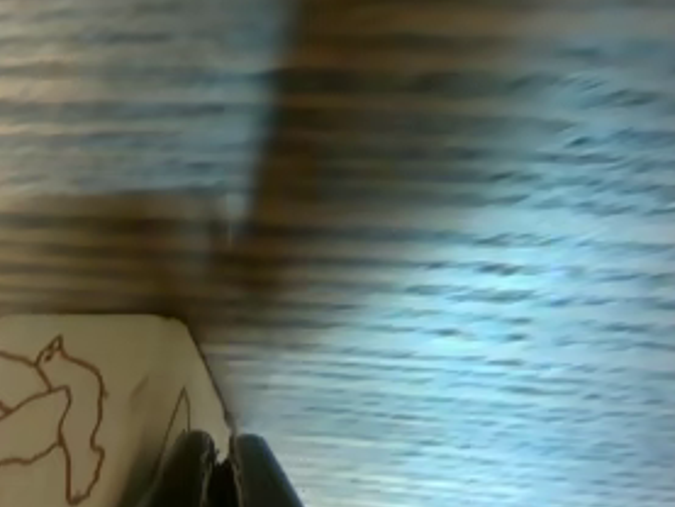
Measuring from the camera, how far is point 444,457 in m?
0.113

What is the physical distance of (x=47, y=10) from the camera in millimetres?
72

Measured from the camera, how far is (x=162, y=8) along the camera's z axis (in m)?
0.071

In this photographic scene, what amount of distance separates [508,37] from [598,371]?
0.147 ft

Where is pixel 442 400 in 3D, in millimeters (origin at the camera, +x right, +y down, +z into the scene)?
(13, 18, 105)

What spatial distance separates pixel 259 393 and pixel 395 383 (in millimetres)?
19

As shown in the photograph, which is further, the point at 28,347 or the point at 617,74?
the point at 28,347

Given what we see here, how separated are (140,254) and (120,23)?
31 mm

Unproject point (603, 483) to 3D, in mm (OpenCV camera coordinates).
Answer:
(34, 30, 112)

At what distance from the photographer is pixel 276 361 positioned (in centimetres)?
10.5

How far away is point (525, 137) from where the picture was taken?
0.250 feet

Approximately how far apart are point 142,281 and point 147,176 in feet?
0.058

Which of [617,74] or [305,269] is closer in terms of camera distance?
[617,74]

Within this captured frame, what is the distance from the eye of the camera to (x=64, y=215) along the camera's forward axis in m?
0.092

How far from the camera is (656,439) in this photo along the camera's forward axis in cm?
10.4

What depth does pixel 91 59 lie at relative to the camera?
76mm

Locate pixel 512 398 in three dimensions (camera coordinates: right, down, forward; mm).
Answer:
(21, 17, 103)

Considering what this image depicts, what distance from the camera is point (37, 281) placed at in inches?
3.97

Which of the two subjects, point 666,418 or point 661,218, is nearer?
point 661,218

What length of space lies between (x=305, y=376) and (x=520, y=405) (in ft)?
0.087
